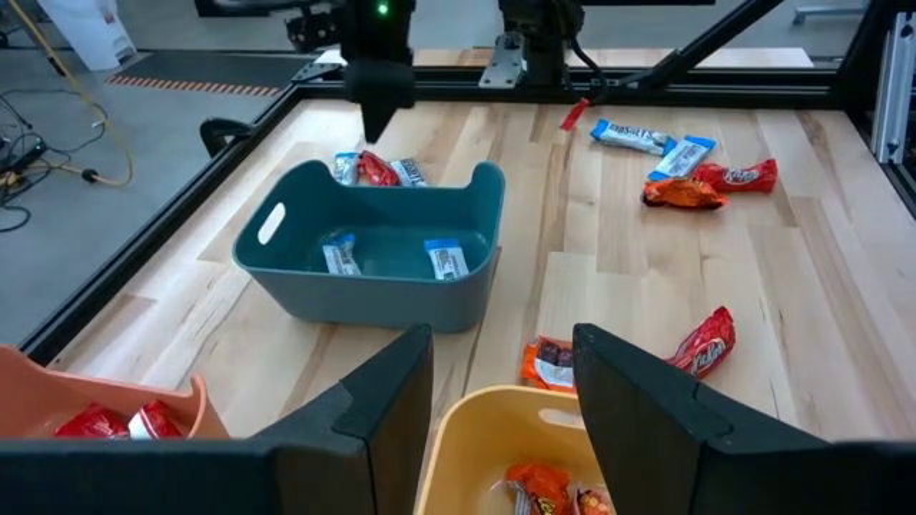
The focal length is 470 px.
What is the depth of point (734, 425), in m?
0.06
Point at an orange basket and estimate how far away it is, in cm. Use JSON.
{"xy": [46, 395], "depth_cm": 33.2}
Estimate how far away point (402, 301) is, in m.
0.34
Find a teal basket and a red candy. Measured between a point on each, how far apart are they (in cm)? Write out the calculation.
Teal basket: at (312, 209), depth ≈ 44.2 cm
Red candy: at (730, 179), depth ≈ 45.2 cm
Gap across the image ≈ 40.7 cm
Depth gap = 45.2 − 44.2 = 1.0 cm
Distance = √(gap across the image² + depth gap²) = √(40.7² + 1.0²) = 40.7 cm
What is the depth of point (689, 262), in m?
0.40
